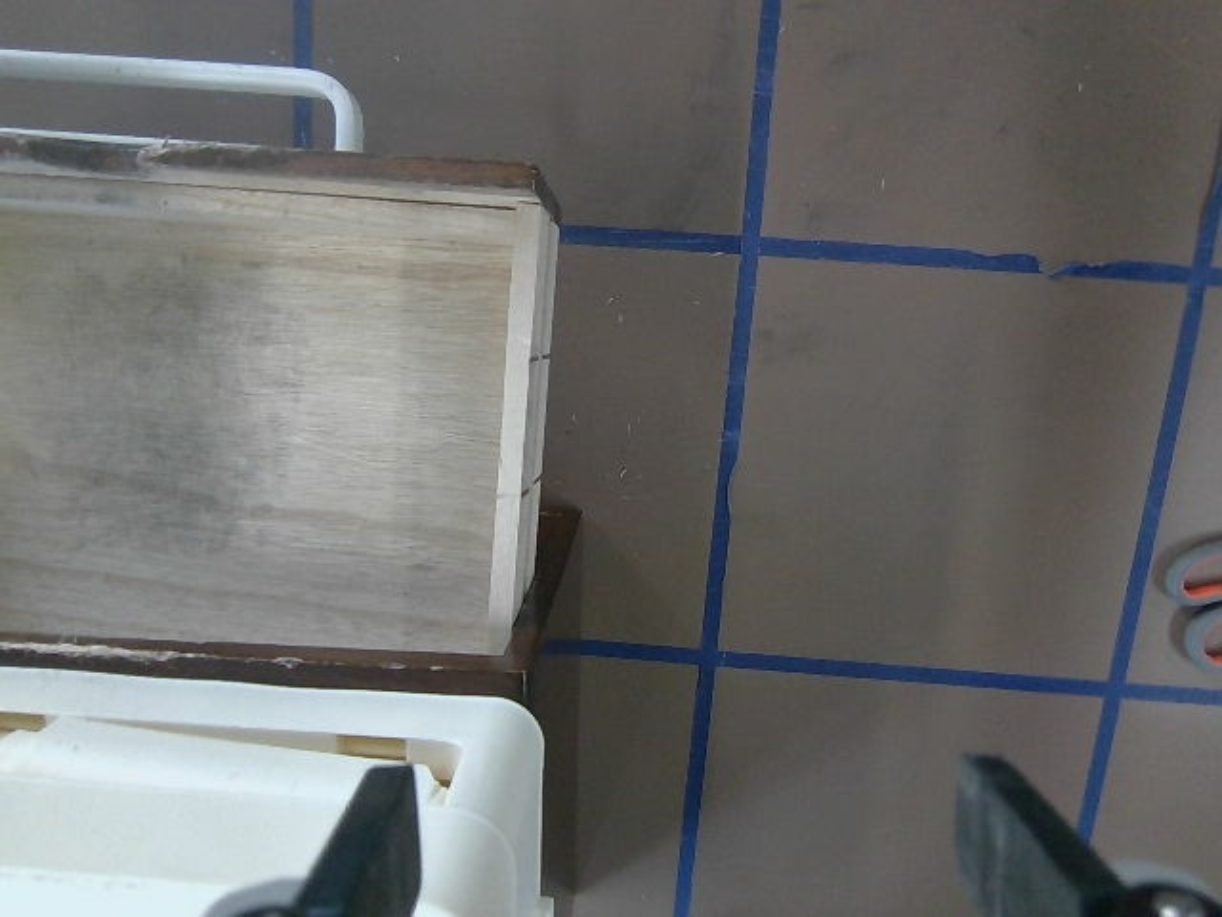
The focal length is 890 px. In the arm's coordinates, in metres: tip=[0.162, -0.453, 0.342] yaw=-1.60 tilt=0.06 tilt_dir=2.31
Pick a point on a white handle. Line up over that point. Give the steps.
White handle: pixel (27, 65)
Where the gripper would land: (668, 472)
Offset right in the picture: about -0.241 m
Offset up in the picture: about 0.186 m
Picture right, in the arm's axes = (cos(yaw), sin(yaw)) = (cos(-1.60), sin(-1.60)) = (-0.029, -1.000)
Picture up, in the arm's axes = (-sin(yaw), cos(yaw)) = (1.000, -0.029)
Move = offset right * picture right + offset up * picture up = -0.241 * (-0.029, -1.000) + 0.186 * (1.000, -0.029) = (0.193, 0.236) m
New position = tip + move = (0.162, -0.453) + (0.193, 0.236) = (0.355, -0.217) m
Distance to move = sqrt(0.193^2 + 0.236^2) = 0.305 m
Already lined up (within 0.02 m)? 0.305 >= 0.02, so no
